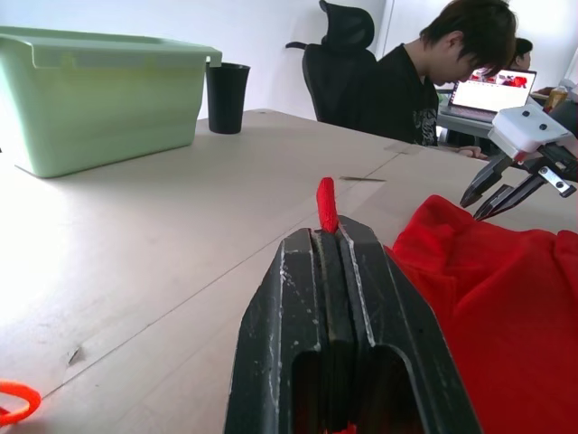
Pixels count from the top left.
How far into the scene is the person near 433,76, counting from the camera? 986mm.
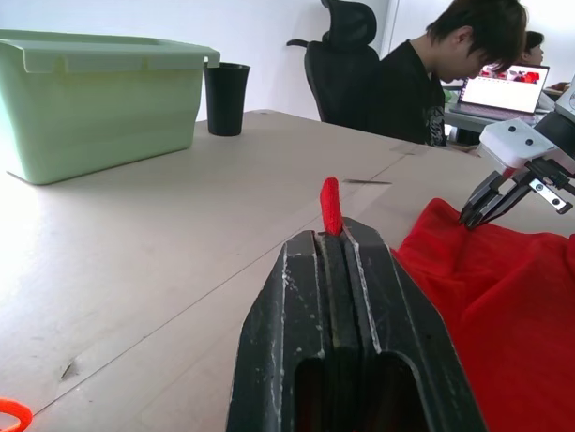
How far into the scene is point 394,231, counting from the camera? 350mm.
